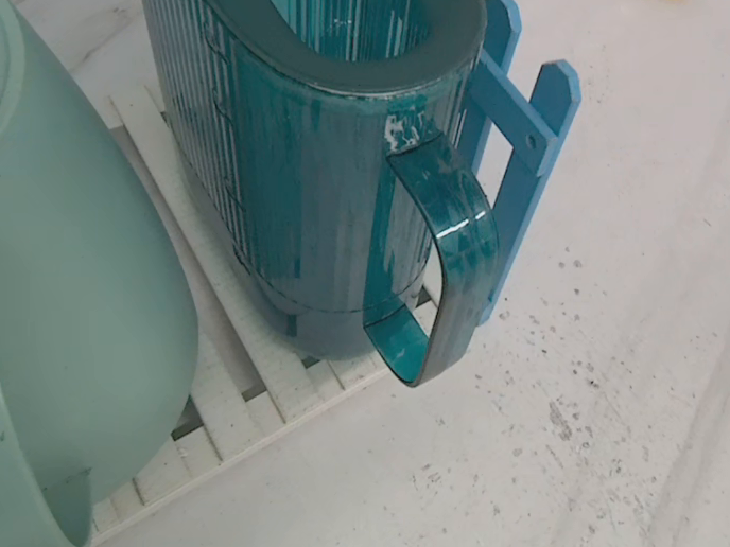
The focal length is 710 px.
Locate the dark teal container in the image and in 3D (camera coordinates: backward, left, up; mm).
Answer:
(299, 62), at (-201, 17, 56)

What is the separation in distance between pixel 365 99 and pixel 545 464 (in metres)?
0.227

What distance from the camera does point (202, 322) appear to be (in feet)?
1.163

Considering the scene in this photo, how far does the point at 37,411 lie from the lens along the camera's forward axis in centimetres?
23.5

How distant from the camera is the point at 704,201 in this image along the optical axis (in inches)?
17.73

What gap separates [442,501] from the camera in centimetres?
34.2

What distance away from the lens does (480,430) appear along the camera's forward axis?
1.183 ft

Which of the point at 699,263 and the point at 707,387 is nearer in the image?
the point at 707,387

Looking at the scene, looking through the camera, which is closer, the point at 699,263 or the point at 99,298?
the point at 99,298

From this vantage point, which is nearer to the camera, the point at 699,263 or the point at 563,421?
the point at 563,421

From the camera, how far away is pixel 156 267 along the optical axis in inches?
10.87

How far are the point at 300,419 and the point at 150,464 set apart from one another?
65mm

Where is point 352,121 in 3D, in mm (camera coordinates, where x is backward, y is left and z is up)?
(-204, 2, 41)

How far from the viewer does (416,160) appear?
21.9cm

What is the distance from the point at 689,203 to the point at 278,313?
29.0 cm

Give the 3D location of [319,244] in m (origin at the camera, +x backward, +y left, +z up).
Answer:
(-0.257, 0.014, 0.010)

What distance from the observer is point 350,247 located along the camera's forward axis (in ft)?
0.841

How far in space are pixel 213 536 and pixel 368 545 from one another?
6.7 centimetres
